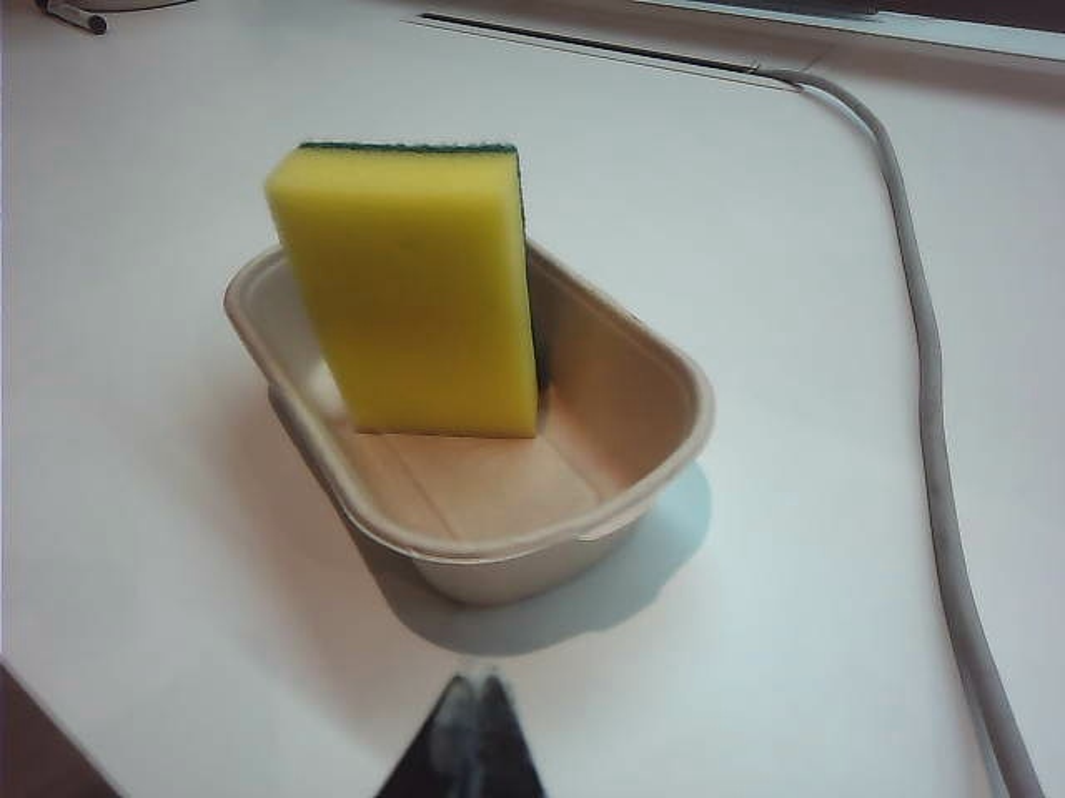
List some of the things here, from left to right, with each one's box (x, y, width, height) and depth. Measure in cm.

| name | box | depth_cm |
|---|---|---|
| beige cardboard tray | [225, 243, 489, 360] | 26.1 |
| yellow sponge | [266, 143, 271, 294] | 22.6 |
| gray cable | [752, 68, 291, 730] | 20.6 |

